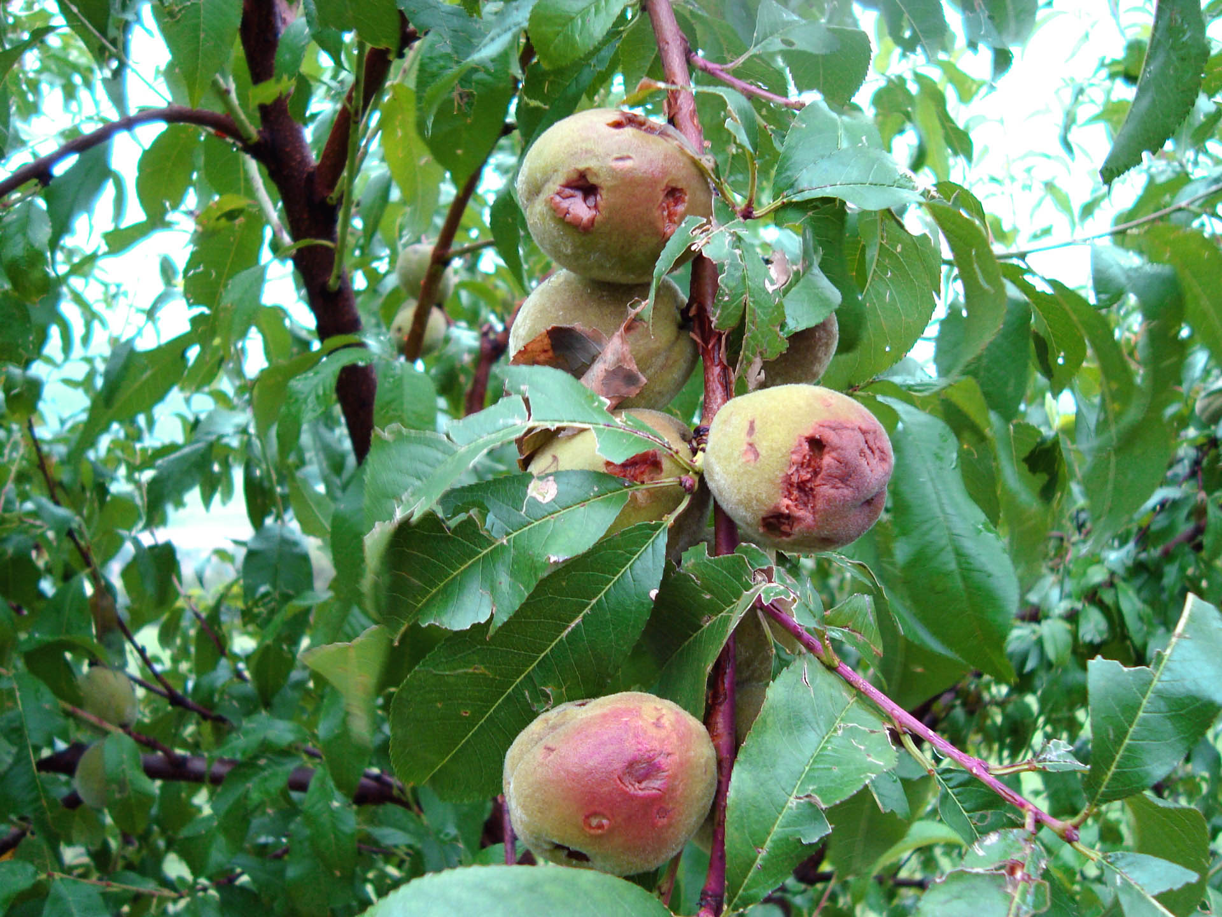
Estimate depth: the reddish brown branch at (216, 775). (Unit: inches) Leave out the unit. 26.5
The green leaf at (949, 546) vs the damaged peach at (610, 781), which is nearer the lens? damaged peach
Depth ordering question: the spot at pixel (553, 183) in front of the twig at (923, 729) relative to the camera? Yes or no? no
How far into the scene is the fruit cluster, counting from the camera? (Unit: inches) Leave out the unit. 11.8
